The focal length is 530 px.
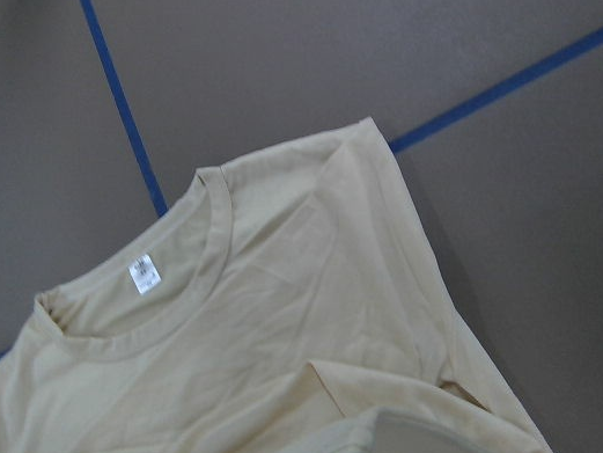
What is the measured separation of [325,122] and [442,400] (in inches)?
8.22

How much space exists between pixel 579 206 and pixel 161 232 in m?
0.300

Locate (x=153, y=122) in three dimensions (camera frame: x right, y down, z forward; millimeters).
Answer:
(-125, -88, 449)

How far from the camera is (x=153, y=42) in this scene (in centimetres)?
46.3

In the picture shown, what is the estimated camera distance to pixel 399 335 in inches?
14.03

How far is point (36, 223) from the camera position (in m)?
0.469

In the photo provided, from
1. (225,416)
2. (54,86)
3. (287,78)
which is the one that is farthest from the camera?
(54,86)

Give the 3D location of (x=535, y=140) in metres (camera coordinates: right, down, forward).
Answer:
(0.154, -0.056, 0.350)

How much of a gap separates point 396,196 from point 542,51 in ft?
0.454

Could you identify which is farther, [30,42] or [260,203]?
[30,42]

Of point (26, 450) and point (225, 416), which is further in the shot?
point (26, 450)

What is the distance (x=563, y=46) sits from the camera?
1.162 ft

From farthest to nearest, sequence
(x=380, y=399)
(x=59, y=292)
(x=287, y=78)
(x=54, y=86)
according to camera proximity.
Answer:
(x=54, y=86)
(x=59, y=292)
(x=287, y=78)
(x=380, y=399)

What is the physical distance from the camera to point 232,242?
404 mm

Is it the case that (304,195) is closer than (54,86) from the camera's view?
Yes

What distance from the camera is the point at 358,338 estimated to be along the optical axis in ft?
1.195

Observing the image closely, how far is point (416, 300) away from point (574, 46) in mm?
199

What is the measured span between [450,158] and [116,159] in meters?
0.274

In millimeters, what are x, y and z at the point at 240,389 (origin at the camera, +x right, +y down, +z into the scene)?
(-43, 115, 382)

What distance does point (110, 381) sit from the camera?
0.417 meters

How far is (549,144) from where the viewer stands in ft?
1.138

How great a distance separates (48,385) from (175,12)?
329 mm

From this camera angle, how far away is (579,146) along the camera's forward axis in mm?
341
